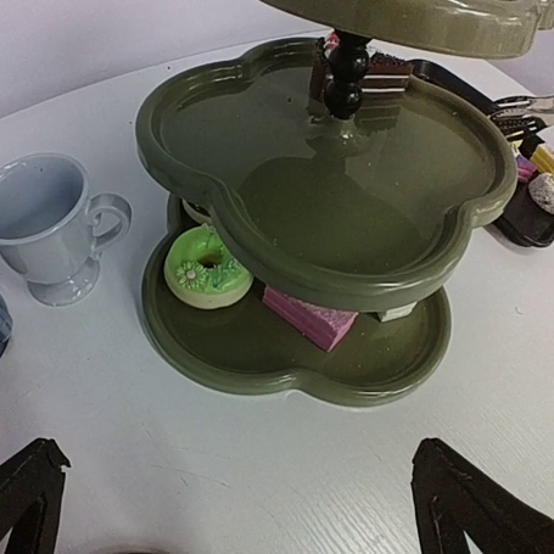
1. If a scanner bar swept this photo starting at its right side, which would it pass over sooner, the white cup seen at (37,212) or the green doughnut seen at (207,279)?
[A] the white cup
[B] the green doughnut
B
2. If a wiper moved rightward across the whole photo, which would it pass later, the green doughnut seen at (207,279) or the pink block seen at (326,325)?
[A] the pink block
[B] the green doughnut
A
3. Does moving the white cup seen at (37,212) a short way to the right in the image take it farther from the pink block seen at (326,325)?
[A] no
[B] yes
A
